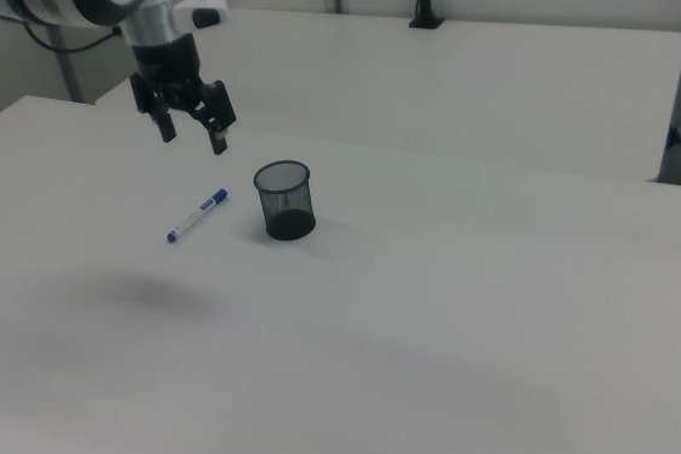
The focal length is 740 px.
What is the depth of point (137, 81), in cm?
96.8
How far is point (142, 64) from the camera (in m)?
0.902
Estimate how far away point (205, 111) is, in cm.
94.2
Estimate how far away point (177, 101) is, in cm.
93.5
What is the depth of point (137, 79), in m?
0.967
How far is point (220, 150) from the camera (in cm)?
96.7
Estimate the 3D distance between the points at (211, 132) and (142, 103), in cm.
11.7
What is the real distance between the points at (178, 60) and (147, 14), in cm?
7.2
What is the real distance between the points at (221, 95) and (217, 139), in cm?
6.5
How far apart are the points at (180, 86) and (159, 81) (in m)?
0.032
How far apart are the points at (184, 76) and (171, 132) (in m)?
0.135
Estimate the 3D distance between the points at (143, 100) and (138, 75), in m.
0.036
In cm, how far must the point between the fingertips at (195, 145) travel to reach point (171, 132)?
4.6
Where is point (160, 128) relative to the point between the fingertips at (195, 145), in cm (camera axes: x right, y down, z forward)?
-4.8, -2.3, 0.2
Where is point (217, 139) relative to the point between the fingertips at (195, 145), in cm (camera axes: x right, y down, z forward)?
3.6, -0.6, -4.5
